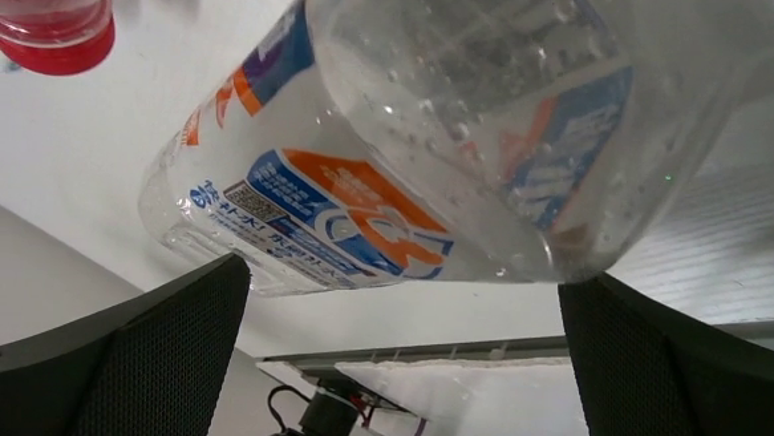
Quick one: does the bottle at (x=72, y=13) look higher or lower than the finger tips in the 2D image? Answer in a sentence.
The bottle at (x=72, y=13) is higher in the 2D image.
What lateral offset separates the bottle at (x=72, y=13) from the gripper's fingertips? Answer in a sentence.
The TCP must translate sideways to align with the bottle at (x=72, y=13), by 94 mm to the left.
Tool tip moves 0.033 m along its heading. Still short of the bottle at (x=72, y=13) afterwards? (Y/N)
Y
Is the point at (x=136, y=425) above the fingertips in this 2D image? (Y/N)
N.
